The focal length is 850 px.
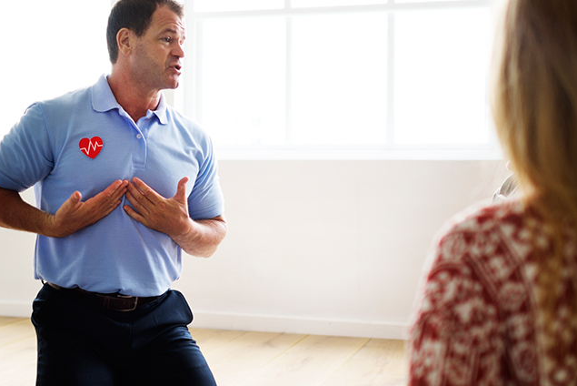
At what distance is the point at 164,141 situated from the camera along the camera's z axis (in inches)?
108

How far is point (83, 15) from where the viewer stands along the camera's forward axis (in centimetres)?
514

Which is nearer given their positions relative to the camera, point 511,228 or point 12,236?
point 511,228

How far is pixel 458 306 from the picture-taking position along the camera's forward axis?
0.88 meters

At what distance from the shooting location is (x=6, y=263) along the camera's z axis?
511 centimetres

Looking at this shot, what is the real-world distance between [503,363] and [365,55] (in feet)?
12.9

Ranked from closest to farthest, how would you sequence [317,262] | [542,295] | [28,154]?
[542,295], [28,154], [317,262]

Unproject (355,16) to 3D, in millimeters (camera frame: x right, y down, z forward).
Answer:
(368, -977, 4755)

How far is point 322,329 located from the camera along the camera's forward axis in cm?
465

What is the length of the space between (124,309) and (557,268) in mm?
1849

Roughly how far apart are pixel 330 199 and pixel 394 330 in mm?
773

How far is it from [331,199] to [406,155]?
1.57 feet

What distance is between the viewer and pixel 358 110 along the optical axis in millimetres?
4764

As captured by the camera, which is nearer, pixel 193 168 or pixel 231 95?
pixel 193 168

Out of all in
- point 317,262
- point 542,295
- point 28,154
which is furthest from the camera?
point 317,262

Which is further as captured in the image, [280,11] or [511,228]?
[280,11]

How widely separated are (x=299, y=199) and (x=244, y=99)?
693mm

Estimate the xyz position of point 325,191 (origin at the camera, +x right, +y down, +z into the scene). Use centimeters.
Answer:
(20, -1, 465)

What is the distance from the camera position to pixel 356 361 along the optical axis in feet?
13.0

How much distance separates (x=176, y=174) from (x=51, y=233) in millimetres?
471

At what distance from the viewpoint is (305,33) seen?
4828 mm

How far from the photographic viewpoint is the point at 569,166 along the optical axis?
0.93 meters

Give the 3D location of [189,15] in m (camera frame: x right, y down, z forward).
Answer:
(-0.58, -1.03, 4.94)
